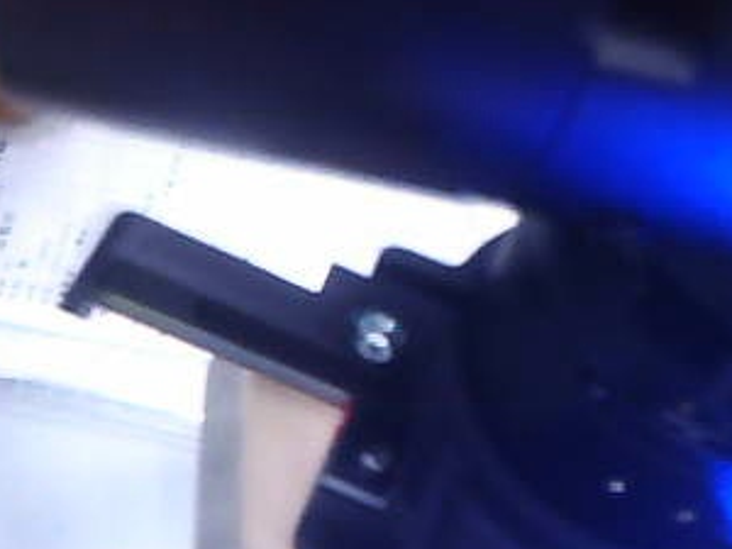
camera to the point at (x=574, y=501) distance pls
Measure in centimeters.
Approximately 14.4 centimeters.
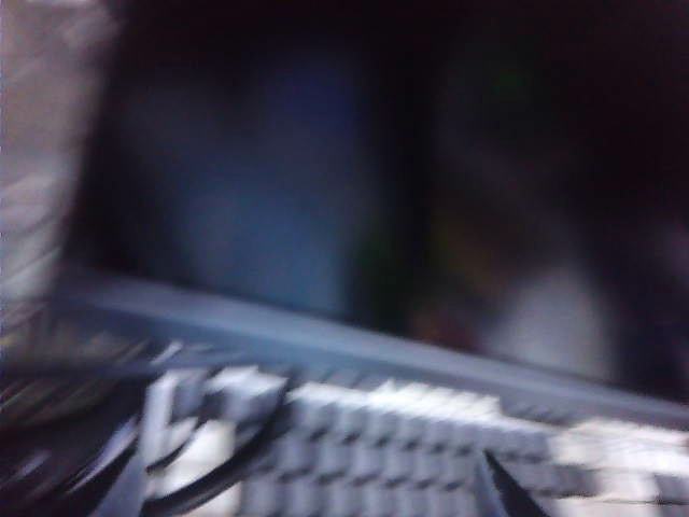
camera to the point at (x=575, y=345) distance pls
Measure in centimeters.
Approximately 11.6 centimeters.
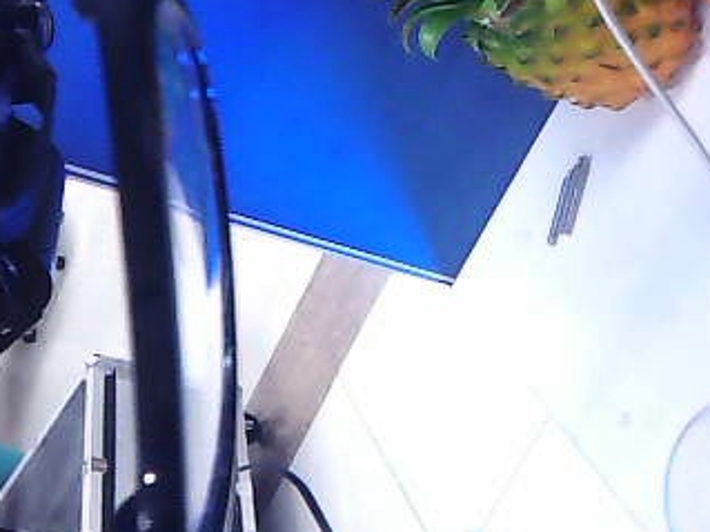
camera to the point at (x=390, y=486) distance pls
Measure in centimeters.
Approximately 217.8 centimeters.
